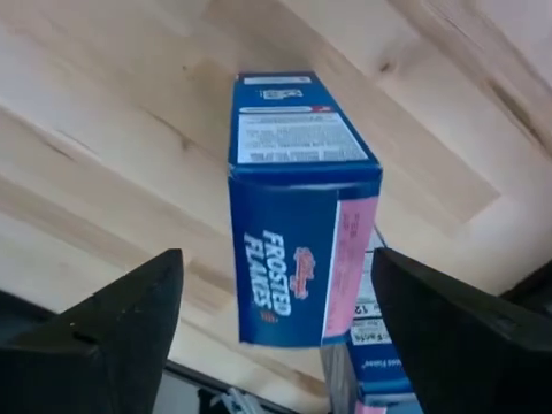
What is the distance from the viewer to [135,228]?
0.823 feet

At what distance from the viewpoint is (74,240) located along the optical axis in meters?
0.25

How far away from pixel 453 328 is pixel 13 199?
26.2 cm

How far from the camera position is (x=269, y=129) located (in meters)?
0.13

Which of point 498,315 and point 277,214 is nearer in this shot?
point 498,315

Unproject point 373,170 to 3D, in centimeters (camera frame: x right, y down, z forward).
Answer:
(2.6, -1.0, 10.4)

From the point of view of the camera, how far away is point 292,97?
0.16m

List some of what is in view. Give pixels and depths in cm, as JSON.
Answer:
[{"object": "blue box", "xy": [301, 213], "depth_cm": 10.6}]

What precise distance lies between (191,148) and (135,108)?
39 millimetres

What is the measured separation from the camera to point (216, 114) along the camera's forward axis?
21.3 centimetres

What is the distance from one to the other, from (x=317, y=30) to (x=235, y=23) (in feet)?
0.14

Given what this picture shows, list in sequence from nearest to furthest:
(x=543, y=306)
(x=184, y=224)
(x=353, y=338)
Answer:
(x=353, y=338) < (x=184, y=224) < (x=543, y=306)

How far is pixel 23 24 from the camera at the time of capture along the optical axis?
0.596 ft

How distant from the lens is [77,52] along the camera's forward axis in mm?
191

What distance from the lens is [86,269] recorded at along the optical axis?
26.7 centimetres

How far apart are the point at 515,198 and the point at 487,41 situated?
10.7 cm

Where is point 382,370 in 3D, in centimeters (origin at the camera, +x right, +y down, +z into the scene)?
(4.5, 6.9, 16.0)

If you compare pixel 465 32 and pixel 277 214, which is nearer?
pixel 277 214
